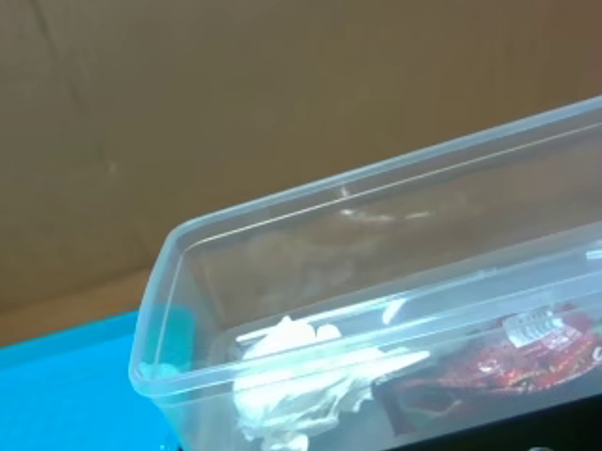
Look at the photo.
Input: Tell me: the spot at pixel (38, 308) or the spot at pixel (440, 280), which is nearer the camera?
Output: The closer one is the spot at pixel (440, 280).
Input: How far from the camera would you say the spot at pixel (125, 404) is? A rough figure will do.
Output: Close to 43 cm.
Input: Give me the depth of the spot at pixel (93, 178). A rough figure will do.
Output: Approximately 60 cm.
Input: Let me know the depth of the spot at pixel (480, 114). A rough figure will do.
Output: About 60 cm from the camera.
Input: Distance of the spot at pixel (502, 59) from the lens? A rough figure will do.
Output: Looks like 58 cm.
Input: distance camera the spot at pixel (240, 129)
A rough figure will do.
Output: Its depth is about 59 cm.
